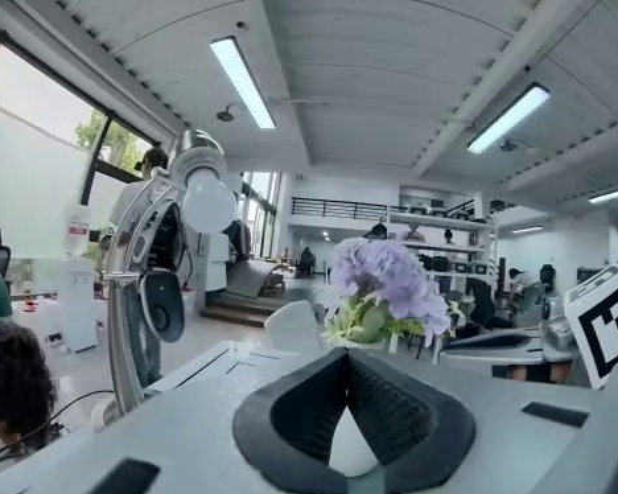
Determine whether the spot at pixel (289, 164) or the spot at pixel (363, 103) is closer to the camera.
spot at pixel (363, 103)

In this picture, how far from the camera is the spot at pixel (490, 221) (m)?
2.48

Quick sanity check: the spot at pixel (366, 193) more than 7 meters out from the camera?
no

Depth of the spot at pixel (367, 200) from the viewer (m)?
4.45

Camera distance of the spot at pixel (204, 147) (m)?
0.17

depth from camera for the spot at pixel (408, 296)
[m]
0.16

